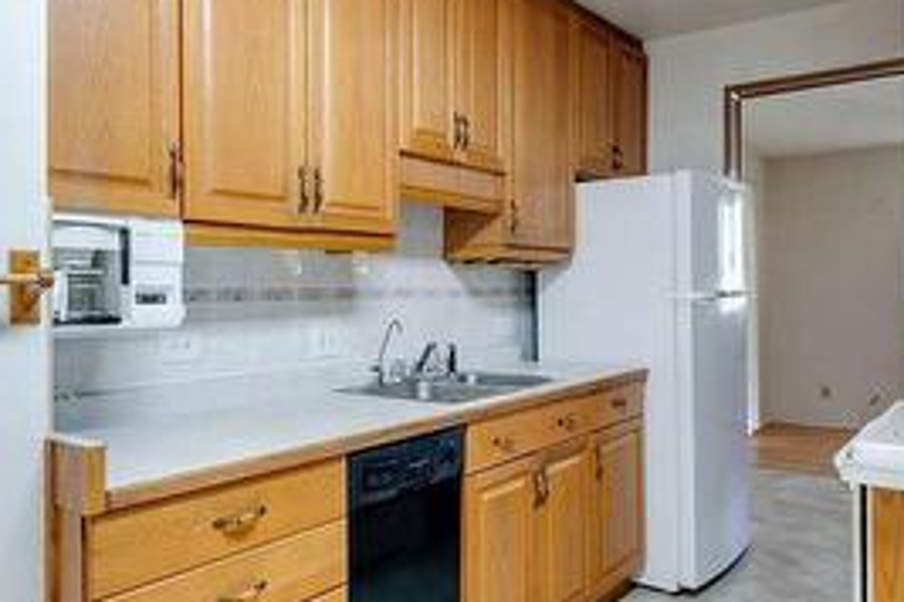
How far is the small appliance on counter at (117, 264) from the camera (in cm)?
163.5
